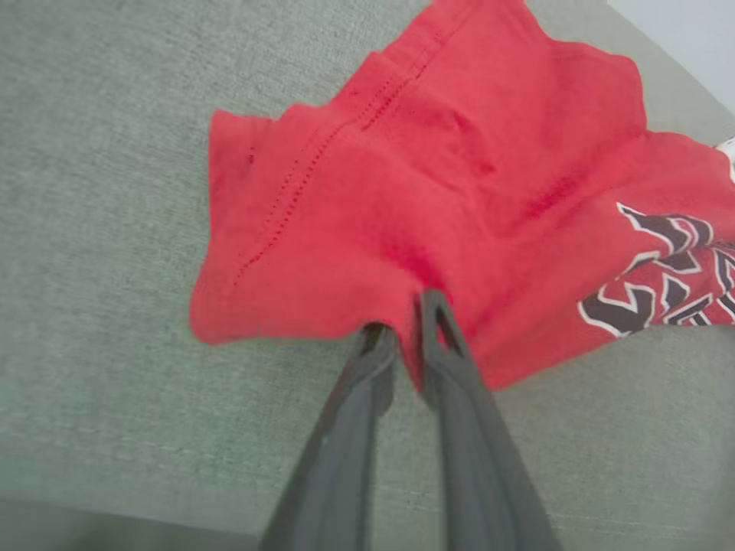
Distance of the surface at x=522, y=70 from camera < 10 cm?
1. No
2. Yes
1
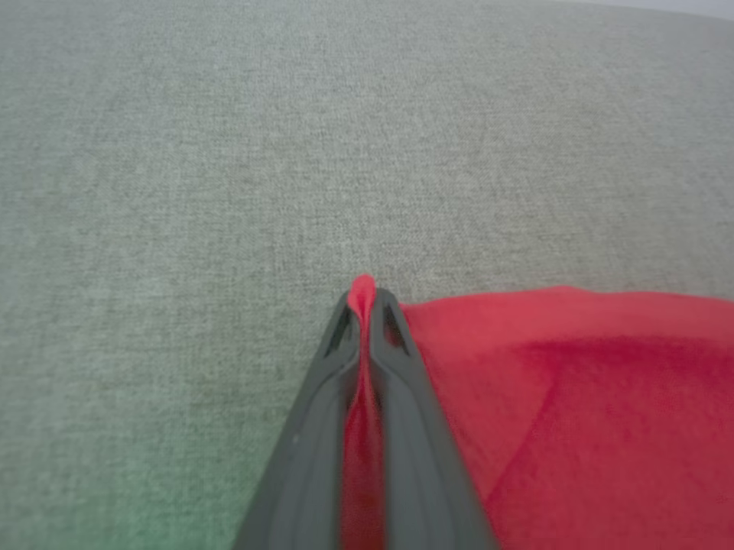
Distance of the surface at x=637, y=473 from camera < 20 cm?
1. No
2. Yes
2
